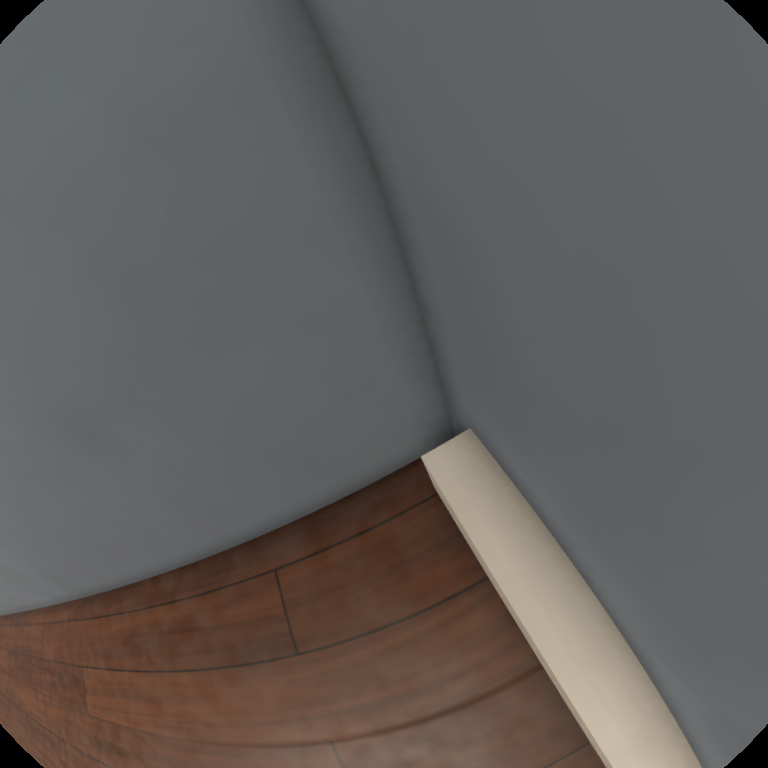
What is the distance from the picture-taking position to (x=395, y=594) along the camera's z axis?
0.938ft

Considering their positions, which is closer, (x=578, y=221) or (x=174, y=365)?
(x=578, y=221)

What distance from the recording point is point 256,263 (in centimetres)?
19.2

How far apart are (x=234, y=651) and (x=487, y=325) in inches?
18.58

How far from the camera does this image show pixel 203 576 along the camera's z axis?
13.99 inches

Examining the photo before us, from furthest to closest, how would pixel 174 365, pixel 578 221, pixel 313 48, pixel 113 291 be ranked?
pixel 174 365 > pixel 113 291 > pixel 313 48 > pixel 578 221

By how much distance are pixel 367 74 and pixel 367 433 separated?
1.043 ft

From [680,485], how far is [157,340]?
30.9 centimetres

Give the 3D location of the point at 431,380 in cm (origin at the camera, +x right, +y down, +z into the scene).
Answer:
(5.0, -0.4, 32.4)

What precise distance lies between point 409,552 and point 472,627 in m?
0.11

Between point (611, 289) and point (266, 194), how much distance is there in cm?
19.8

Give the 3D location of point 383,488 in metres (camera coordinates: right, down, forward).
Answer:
(-0.001, 0.136, 0.387)

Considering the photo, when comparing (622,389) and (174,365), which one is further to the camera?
(174,365)

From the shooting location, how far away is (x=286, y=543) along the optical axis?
368 millimetres

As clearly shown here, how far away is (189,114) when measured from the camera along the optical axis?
11.1 centimetres

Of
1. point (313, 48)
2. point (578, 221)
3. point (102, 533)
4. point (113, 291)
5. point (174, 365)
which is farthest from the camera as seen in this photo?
point (102, 533)

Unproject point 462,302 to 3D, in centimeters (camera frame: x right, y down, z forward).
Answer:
(4.8, -5.0, 18.1)

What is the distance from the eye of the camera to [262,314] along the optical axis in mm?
216

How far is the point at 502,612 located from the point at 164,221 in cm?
43.8

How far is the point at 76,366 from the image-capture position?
165 mm

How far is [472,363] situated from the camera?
21.9 centimetres

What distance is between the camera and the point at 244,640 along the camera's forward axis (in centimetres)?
27.5
